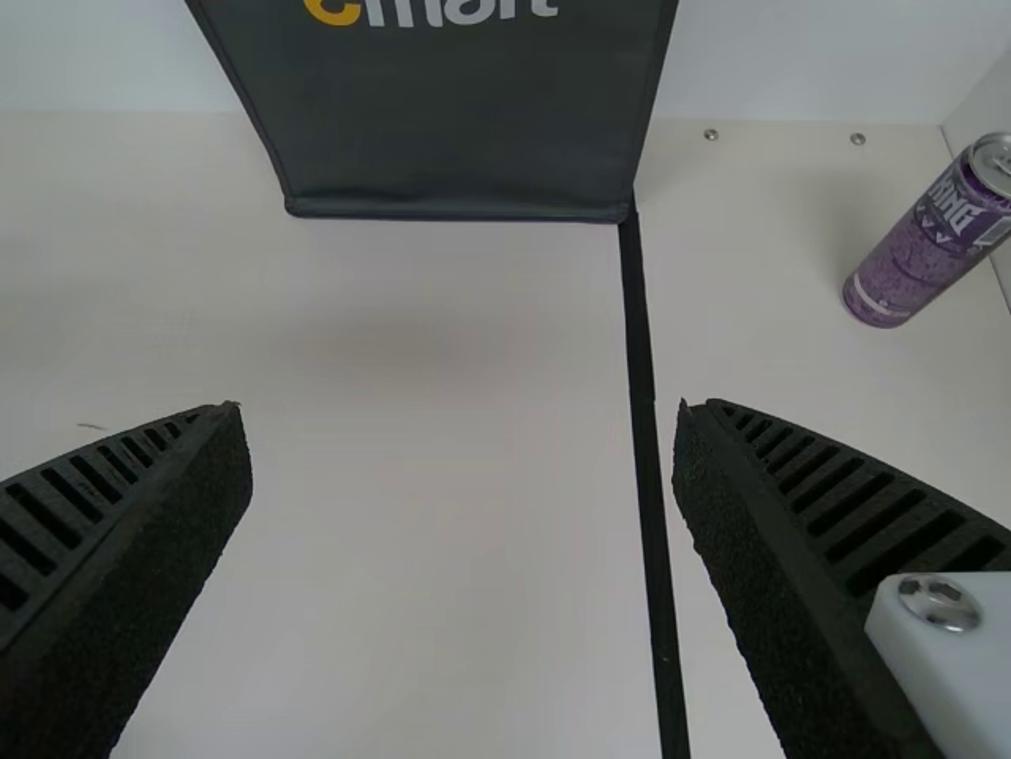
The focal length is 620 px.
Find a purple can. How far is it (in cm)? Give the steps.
Location: (959, 222)
Opposite edges: (913, 207), (975, 264)
Size in pixels = sqrt((975 - 913)**2 + (264 - 207)**2) = 84 px
Physical size ~ 5.5 cm
Depth = focal length * physical size / size in pixels = 620 * 5.5 / 84 = 40.6 cm
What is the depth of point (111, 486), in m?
0.085
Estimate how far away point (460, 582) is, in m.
0.413
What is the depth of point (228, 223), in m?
0.535
